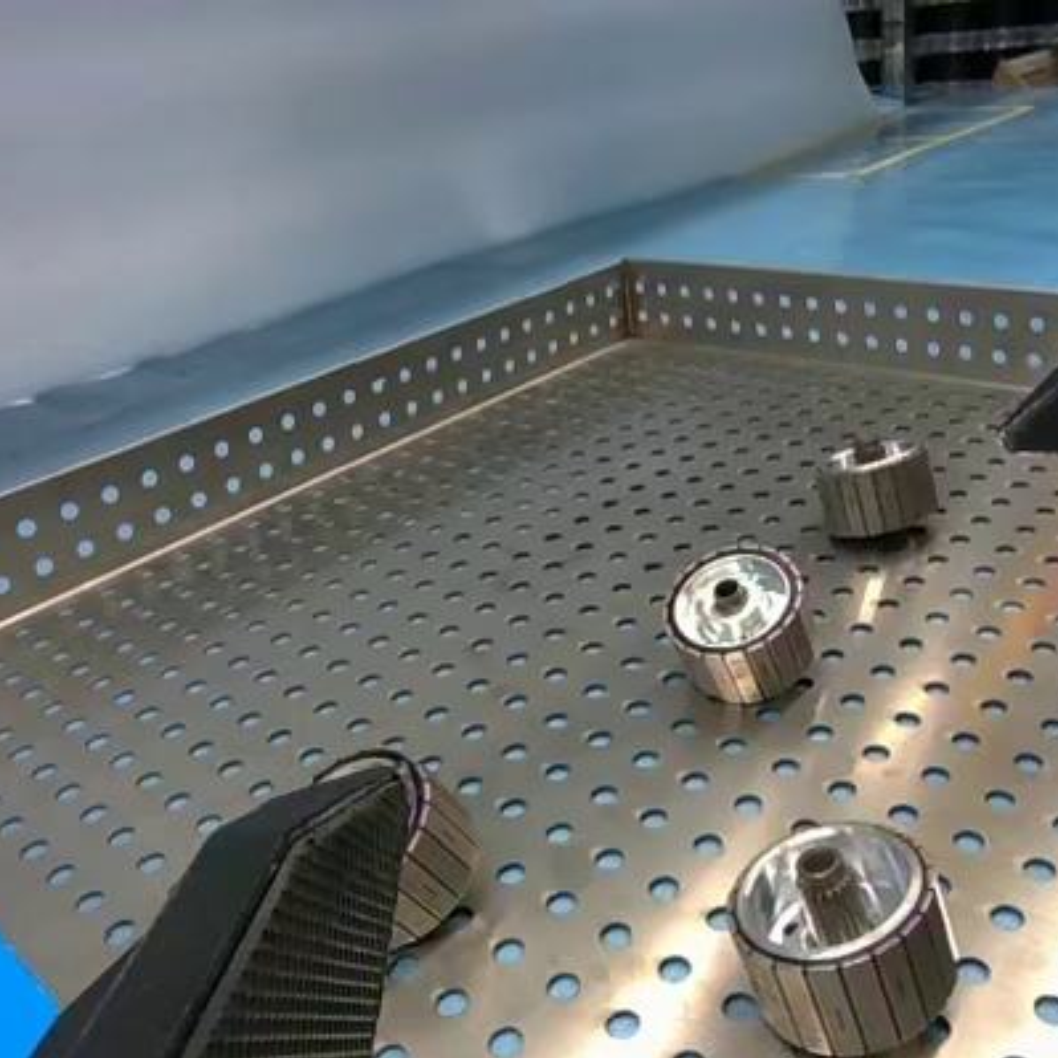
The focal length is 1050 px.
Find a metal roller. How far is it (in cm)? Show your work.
Location: (844, 940)
Opposite edges: (814, 827), (873, 1050)
Apparent span = sqrt((873 - 814)**2 + (1050 - 827)**2) = 231 px
Physical span ~ 3.9 cm
Depth = focal length * physical span / apparent span = 1050 * 3.9 / 231 = 17.7 cm
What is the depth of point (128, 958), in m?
0.070
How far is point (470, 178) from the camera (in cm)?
71.8
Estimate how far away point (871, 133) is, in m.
1.058
